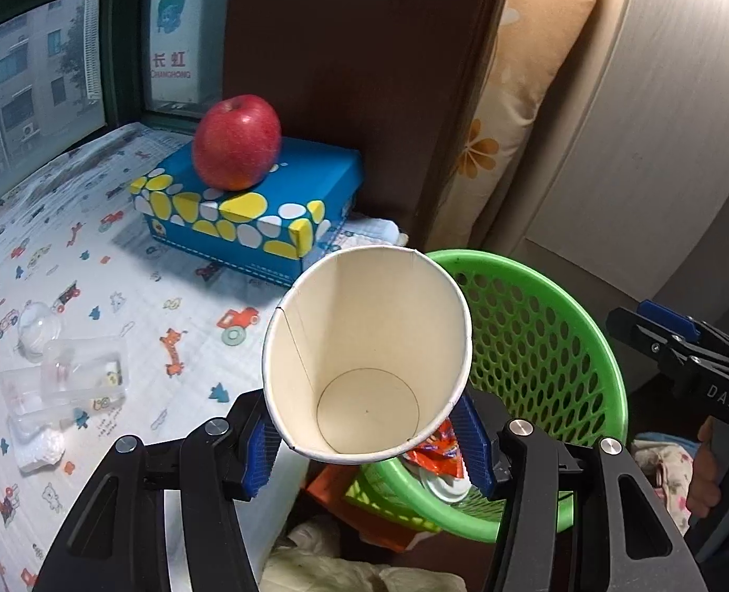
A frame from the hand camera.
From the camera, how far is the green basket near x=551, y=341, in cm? 32.2 centimeters
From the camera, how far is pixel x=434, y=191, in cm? 37.6 centimeters
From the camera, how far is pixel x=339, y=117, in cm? 32.7 centimeters
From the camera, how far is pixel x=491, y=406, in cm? 8.9 centimeters
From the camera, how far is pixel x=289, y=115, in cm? 34.3 centimeters
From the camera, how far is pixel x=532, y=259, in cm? 61.3 centimeters
